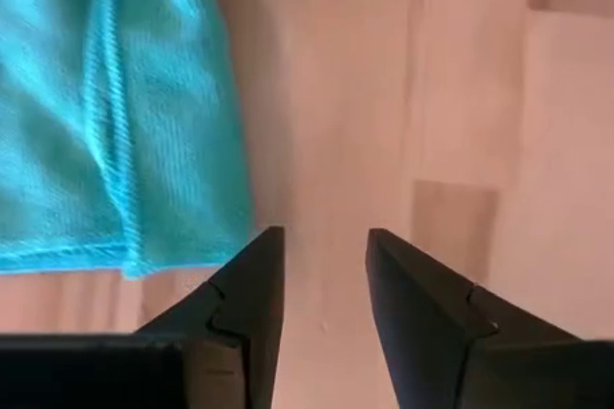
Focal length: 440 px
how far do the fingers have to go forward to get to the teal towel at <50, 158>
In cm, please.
4.7 centimeters
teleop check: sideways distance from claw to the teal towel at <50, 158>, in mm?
95 millimeters left
